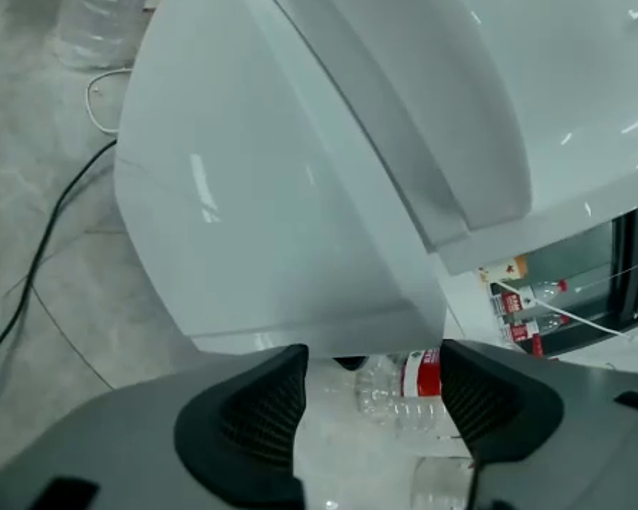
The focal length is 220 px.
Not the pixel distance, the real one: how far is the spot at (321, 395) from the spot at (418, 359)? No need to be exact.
26 cm
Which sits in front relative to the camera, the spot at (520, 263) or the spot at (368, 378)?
The spot at (520, 263)
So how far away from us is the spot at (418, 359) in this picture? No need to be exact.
49 cm
